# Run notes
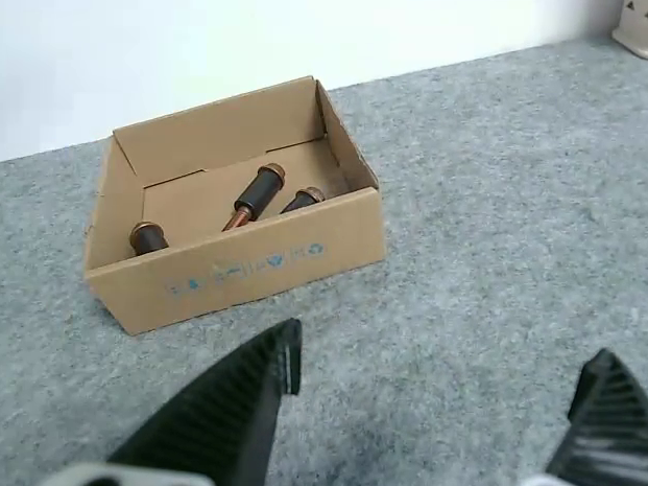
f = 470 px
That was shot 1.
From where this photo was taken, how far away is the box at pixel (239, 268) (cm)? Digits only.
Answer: 25.1
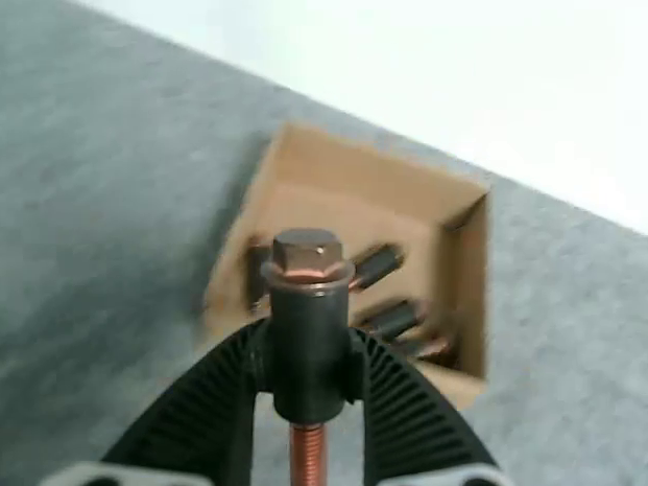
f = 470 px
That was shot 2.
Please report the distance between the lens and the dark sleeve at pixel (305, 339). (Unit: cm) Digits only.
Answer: 11.2
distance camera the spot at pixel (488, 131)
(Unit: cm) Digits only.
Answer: 41.7
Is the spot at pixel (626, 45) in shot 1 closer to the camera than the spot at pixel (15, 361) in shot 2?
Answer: no
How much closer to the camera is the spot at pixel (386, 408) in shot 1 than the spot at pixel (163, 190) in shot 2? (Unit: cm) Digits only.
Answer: 12.9
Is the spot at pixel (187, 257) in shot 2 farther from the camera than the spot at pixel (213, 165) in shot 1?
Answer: no
